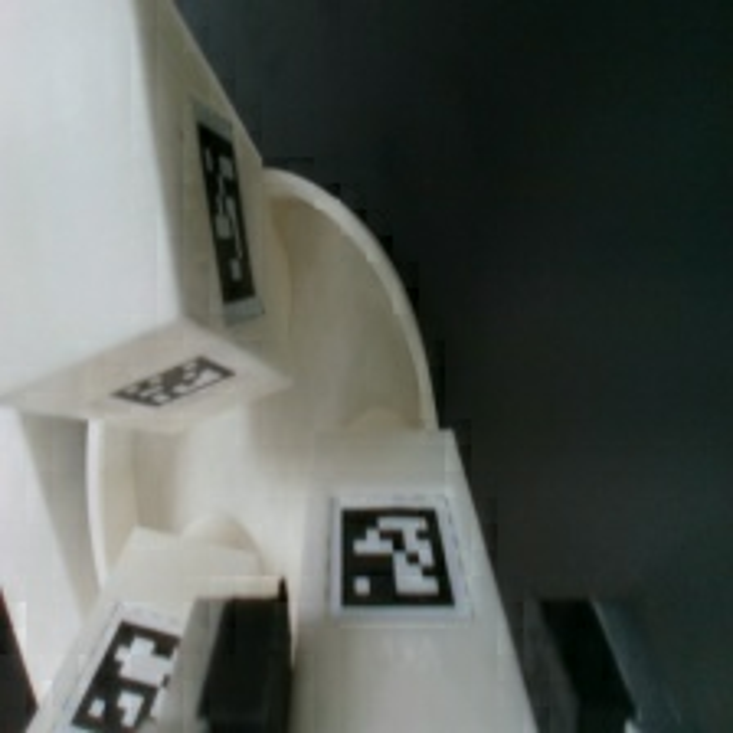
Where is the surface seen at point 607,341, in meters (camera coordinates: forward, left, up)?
(0.164, -0.074, 0.003)

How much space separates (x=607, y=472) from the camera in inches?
6.58

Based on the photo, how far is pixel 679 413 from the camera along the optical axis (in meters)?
0.164

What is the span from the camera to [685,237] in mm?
160

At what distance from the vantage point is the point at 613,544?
0.554 feet

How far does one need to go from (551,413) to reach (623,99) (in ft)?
0.191

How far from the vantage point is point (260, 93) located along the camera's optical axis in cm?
16.5

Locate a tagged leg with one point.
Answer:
[407,551]

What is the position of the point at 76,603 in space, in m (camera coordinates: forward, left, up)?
(0.149, 0.085, -0.039)

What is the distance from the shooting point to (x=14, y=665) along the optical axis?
18.6 cm

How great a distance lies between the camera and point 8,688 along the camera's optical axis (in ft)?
0.613

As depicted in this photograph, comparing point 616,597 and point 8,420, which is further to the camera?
point 616,597

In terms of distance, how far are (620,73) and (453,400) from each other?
75mm

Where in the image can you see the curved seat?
(355, 296)

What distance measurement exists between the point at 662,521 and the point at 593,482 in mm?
23

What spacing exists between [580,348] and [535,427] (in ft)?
0.065

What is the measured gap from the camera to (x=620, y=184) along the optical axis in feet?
0.526
